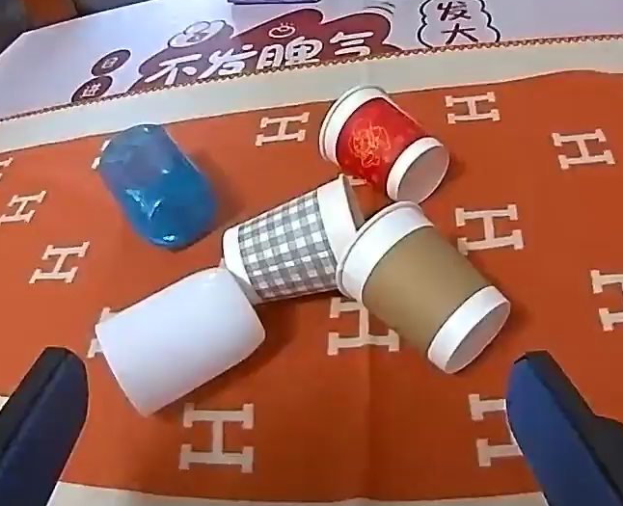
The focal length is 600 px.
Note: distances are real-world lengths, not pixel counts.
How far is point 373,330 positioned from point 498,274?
0.092 m

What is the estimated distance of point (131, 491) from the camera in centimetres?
32.8

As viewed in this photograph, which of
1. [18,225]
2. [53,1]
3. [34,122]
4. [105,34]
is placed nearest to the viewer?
[18,225]

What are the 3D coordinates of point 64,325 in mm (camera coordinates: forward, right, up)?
(432, -192, -59)

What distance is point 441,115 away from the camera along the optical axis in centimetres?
51.1

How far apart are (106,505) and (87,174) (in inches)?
13.73

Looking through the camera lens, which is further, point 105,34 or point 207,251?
point 105,34

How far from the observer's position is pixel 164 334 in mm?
341

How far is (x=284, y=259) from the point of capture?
1.196 feet

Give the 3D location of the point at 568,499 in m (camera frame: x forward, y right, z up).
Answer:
(0.093, 0.046, -0.045)

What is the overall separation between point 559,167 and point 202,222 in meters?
0.285

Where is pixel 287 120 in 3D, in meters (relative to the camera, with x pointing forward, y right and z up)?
(0.550, -0.022, 0.125)

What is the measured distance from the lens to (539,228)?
400 millimetres

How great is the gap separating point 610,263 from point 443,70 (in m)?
0.279

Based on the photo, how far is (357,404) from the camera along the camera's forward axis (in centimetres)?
34.2

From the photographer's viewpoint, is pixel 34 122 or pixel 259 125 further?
pixel 34 122

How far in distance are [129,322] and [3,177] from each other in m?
0.372

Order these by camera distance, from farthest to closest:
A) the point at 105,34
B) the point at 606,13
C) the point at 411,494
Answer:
1. the point at 105,34
2. the point at 606,13
3. the point at 411,494

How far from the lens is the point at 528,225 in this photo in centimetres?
40.5

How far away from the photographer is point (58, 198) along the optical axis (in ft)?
1.798

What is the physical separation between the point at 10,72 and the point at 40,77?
9.6 centimetres

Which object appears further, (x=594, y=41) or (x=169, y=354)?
(x=594, y=41)

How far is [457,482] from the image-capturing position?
0.297 meters
